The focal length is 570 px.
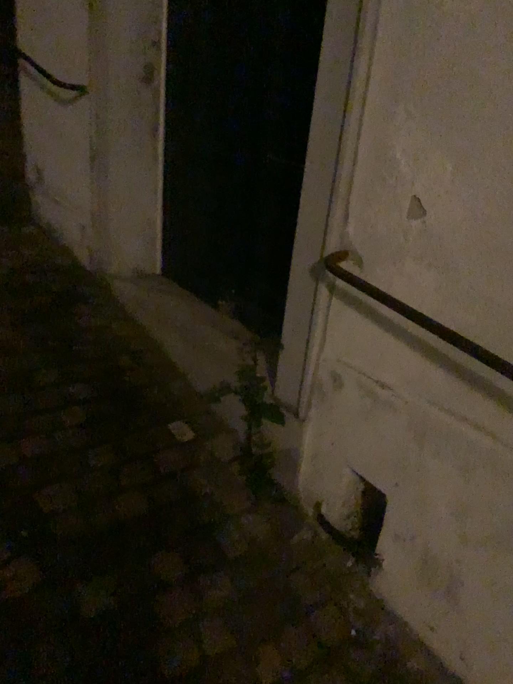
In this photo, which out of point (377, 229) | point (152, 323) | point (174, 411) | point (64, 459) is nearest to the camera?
point (377, 229)

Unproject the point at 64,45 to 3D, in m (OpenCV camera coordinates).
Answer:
(-0.79, -1.20, 2.37)

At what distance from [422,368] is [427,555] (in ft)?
1.43

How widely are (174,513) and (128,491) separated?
142 mm

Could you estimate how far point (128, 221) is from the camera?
240 centimetres

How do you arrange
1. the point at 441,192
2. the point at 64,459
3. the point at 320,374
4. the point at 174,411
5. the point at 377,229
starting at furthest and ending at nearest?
the point at 174,411, the point at 64,459, the point at 320,374, the point at 377,229, the point at 441,192

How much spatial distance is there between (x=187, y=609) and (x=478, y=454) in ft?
2.46

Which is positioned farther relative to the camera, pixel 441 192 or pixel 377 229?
pixel 377 229

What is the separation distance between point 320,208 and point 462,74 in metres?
0.43

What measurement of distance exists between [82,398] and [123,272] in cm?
76

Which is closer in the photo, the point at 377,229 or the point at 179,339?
the point at 377,229

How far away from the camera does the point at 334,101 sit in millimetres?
1251

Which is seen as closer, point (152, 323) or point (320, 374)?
point (320, 374)

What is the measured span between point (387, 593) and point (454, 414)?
1.71 ft

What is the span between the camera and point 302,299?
1487mm

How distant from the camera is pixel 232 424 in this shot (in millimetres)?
1843

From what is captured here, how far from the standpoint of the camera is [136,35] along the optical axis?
6.83ft

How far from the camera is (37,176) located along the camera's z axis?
9.46 feet

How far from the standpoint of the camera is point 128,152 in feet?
7.46

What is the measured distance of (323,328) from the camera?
1.46m

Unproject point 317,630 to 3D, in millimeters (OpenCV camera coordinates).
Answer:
(147, 698, 1347)

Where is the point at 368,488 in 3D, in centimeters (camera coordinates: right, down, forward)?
(28, 39, 143)

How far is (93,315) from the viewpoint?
2301 mm
